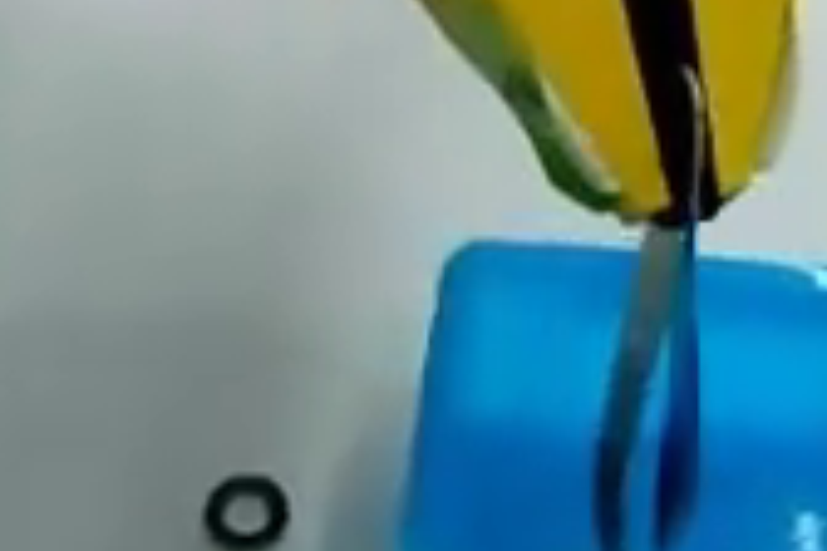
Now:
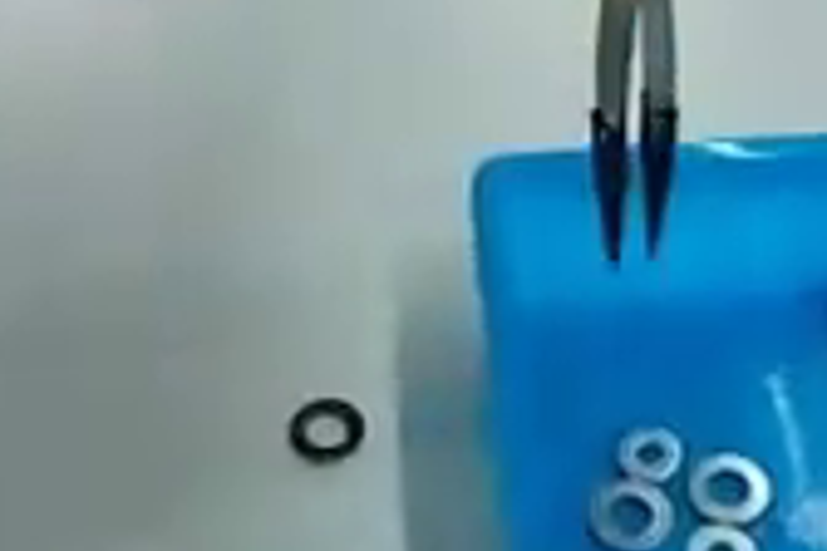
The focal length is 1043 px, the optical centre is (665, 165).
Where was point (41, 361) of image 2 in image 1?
out of view
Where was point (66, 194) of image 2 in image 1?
[45, 186]
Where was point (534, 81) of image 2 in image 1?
hidden
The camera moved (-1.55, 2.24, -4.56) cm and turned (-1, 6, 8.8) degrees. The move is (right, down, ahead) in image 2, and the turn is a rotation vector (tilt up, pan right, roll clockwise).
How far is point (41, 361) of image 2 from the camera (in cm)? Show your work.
Match in image 1: out of view, so can't triangulate
Estimated depth: about 24.7 cm
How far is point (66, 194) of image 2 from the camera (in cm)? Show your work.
Match in image 1: (45, 186)
Lens distortion: too large to triangulate
Estimated depth: about 29.6 cm
